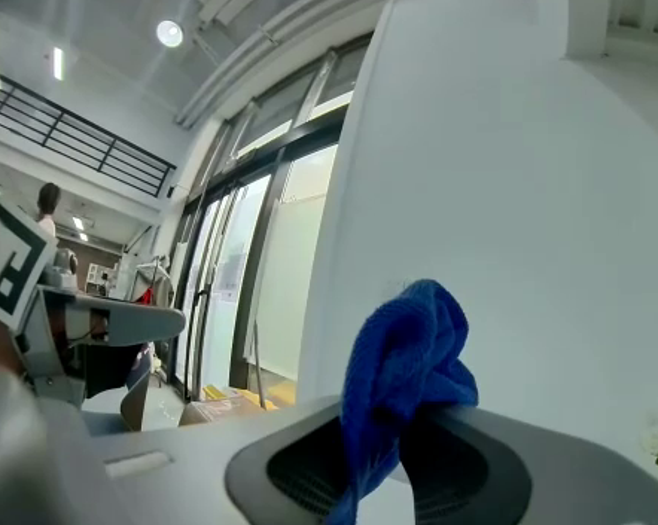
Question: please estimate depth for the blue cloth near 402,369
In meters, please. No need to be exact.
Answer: It's 0.07 meters away.

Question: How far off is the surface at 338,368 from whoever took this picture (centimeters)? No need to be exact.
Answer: It's roughly 75 centimeters from the lens.

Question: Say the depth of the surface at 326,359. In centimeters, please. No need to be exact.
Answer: About 79 centimeters.

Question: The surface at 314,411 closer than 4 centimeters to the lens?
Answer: Nope.

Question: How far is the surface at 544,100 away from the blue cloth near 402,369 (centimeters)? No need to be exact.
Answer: It's about 113 centimeters.

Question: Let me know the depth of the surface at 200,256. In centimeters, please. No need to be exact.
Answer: 270 centimeters.

